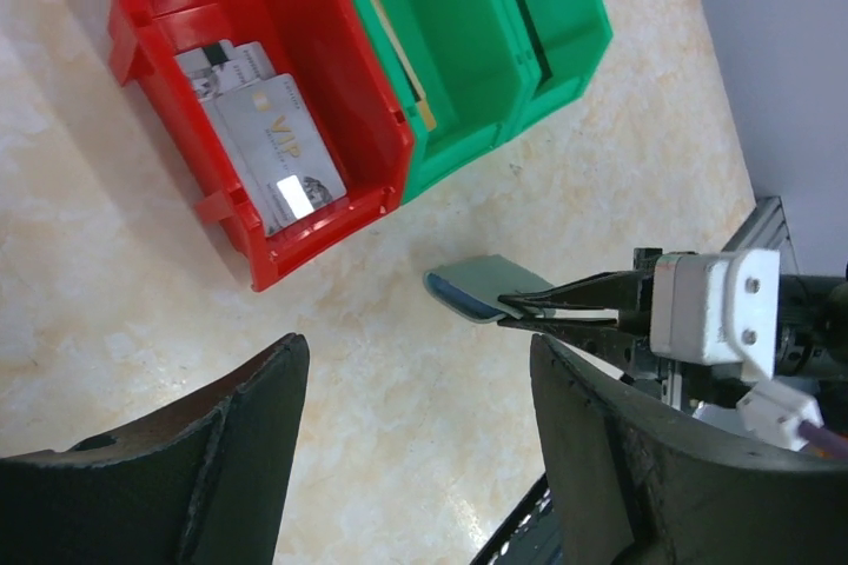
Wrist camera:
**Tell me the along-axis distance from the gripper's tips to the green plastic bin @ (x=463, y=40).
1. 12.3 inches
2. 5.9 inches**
1.

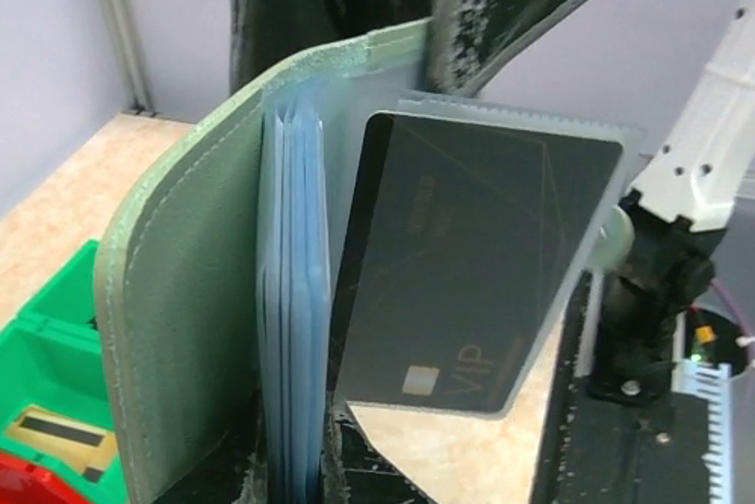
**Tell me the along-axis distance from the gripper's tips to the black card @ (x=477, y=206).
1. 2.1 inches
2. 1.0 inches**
2.

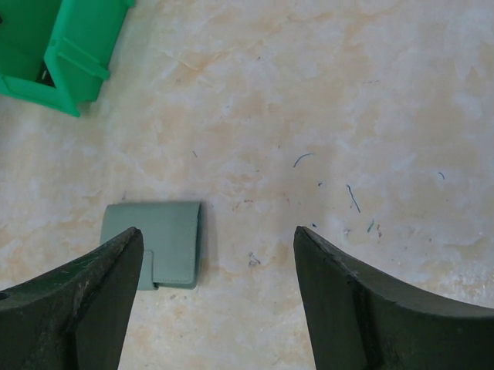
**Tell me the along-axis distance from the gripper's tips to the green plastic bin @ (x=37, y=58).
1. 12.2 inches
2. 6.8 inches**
1.

